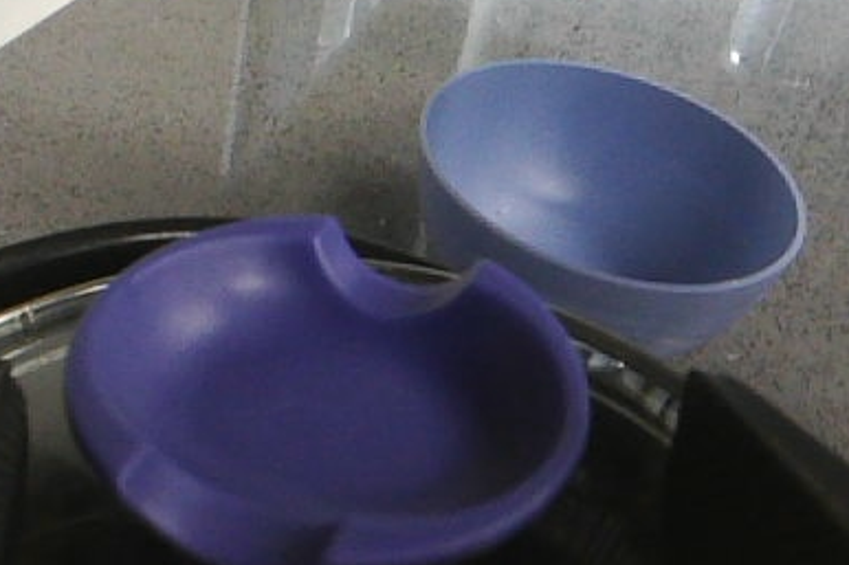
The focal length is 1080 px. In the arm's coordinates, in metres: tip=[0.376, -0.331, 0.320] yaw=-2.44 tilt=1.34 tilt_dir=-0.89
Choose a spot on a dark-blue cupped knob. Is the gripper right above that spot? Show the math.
Dark-blue cupped knob: pixel (313, 396)
Spot straight below the gripper: (342, 505)
Gap right in the picture ≈ -0.004 m
Gap up in the picture ≈ 0.015 m
Picture right, in the arm's axes = (cos(yaw), sin(yaw)) = (cos(-2.44), sin(-2.44)) = (-0.764, -0.645)
Picture up, in the arm's axes = (-sin(yaw), cos(yaw)) = (0.645, -0.764)
Move = gap right · picture right + gap up · picture up = -0.004 · (-0.764, -0.645) + 0.015 · (0.645, -0.764) = (0.013, -0.009) m
New position = tip + move = (0.376, -0.331) + (0.013, -0.009) = (0.389, -0.340) m
Length of the move = √(0.013² + (-0.009)²) = 0.016 m
Lined up (within 0.02 m)? 0.016 < 0.02, so yes
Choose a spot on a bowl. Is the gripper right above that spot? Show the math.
Bowl: pixel (623, 190)
Spot straight below the gripper: (342, 505)
Gap right in the picture ≈ 0.146 m
Gap up in the picture ≈ 0.314 m
Picture right, in the arm's axes = (cos(yaw), sin(yaw)) = (cos(-2.44), sin(-2.44)) = (-0.764, -0.645)
Picture up, in the arm's axes = (-sin(yaw), cos(yaw)) = (0.645, -0.764)
Move = gap right · picture right + gap up · picture up = 0.146 · (-0.764, -0.645) + 0.314 · (0.645, -0.764) = (0.091, -0.334) m
New position = tip + move = (0.376, -0.331) + (0.091, -0.334) = (0.467, -0.665) m
Length of the move = √(0.091² + (-0.334)²) = 0.346 m
Lined up (within 0.02 m)? 0.346 ≥ 0.02, so no
